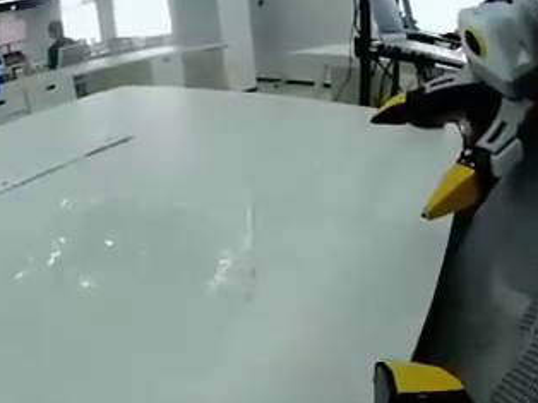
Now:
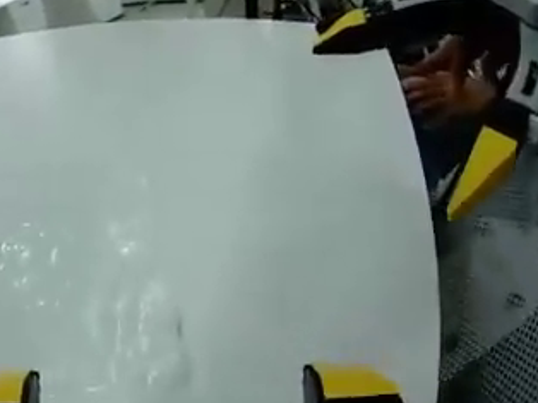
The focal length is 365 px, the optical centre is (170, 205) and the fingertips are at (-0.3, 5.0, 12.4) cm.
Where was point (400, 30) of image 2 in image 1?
[429, 108]
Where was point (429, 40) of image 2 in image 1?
[446, 115]
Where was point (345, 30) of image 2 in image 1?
[392, 106]
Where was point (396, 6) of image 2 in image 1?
[427, 90]
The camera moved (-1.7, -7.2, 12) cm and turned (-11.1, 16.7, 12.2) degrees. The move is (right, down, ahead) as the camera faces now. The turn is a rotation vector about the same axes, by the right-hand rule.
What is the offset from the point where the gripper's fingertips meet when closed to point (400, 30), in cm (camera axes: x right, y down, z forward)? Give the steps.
In image 1: (429, 108)
Lens distortion: too large to triangulate
Depth ≈ 18.8 cm
Right of the camera ≈ 15.4 cm
Down from the camera ≈ -11.8 cm
From the fingertips = (right, down, depth) − fingertips = (15.4, -11.8, 18.8) − (-0.3, 5.0, 12.4) = (15.7, -16.8, 6.4) cm
Would the fingertips close on that exact spot? no
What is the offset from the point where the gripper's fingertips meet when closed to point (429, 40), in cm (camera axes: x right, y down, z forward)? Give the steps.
In image 1: (446, 115)
Lens distortion: too large to triangulate
Depth ≈ 18.4 cm
Right of the camera ≈ 17.7 cm
Down from the camera ≈ -11.3 cm
From the fingertips = (right, down, depth) − fingertips = (17.7, -11.3, 18.4) − (-0.3, 5.0, 12.4) = (18.0, -16.3, 6.0) cm
Would the fingertips close on that exact spot? no
